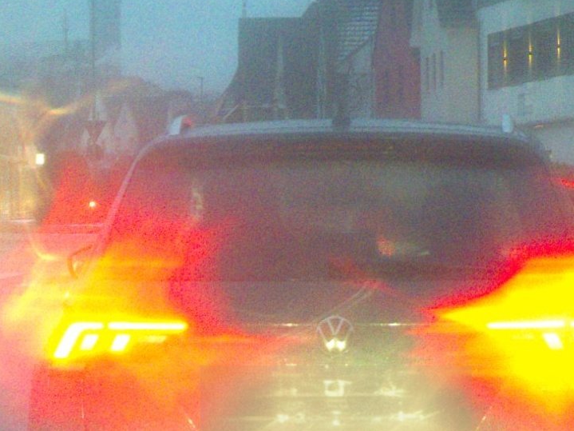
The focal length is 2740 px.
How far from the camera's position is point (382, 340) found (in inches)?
284

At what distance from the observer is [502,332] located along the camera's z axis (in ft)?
23.5

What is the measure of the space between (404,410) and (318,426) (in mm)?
229

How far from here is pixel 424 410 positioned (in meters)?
7.19

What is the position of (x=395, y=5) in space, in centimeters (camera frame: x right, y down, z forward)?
(28, -54, 717)

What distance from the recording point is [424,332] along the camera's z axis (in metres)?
7.18

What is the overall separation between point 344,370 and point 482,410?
38 centimetres

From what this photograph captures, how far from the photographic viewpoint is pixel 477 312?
23.8 ft

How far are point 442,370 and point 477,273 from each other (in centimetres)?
27

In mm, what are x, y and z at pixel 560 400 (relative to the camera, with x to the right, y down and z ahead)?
(719, 481, 7174)

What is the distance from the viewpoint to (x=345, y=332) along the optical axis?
7212mm

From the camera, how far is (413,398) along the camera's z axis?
23.7 ft

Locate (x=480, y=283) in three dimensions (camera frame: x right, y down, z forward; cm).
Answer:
(51, 18, 723)

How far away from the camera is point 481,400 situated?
7.22m

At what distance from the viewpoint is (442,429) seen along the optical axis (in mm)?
7178
